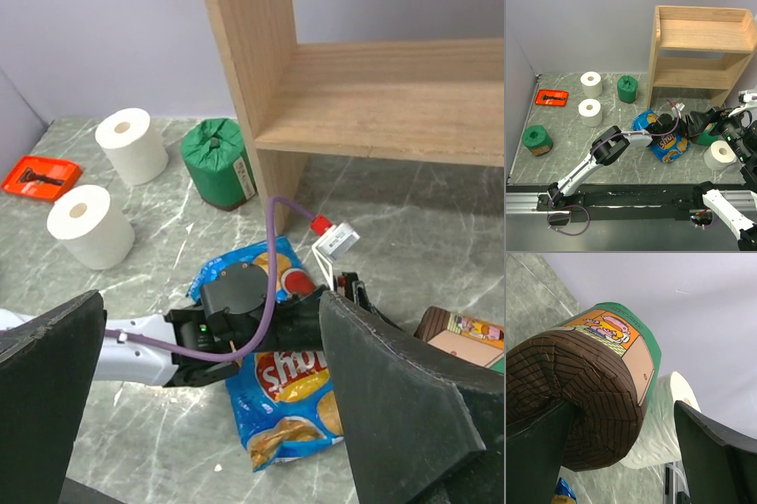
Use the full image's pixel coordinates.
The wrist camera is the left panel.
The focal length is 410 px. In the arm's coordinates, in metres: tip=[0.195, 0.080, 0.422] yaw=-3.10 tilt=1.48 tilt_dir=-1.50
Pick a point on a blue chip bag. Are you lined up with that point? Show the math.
Blue chip bag: at (321, 388)
Where the gripper would land if it went straight down: (317, 461)
Offset right in the image: about 0.016 m
Offset up in the image: about 0.071 m
Image right, in the arm's axes = (cos(yaw), sin(yaw)) = (cos(-3.10), sin(-3.10)) = (-0.999, -0.042)
Image up, in the arm's axes = (-sin(yaw), cos(yaw)) = (0.042, -0.999)
Move = offset right * image right + offset up * image up = 0.016 * (-0.999, -0.042) + 0.071 * (0.042, -0.999) = (-0.013, -0.072) m
Target = tip + move = (0.195, 0.080) + (-0.013, -0.072) = (0.182, 0.008) m
Distance to move = sqrt((-0.013)^2 + (-0.072)^2) = 0.073 m
Lined up (within 0.02 m)? 0.073 >= 0.02, so no
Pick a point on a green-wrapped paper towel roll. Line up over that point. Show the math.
Green-wrapped paper towel roll: at (484, 352)
Where the gripper would land if it went straight down: (317, 461)
Offset right in the image: about 0.178 m
Offset up in the image: about 0.077 m
Image right, in the arm's axes = (cos(yaw), sin(yaw)) = (cos(-3.10), sin(-3.10)) = (-0.999, -0.042)
Image up, in the arm's axes = (-sin(yaw), cos(yaw)) = (0.042, -0.999)
Move = offset right * image right + offset up * image up = 0.178 * (-0.999, -0.042) + 0.077 * (0.042, -0.999) = (-0.175, -0.084) m
Target = tip + move = (0.195, 0.080) + (-0.175, -0.084) = (0.020, -0.004) m
Distance to move = sqrt((-0.175)^2 + (-0.084)^2) = 0.194 m
Lined up already (within 0.02 m)? 0.194 >= 0.02, so no
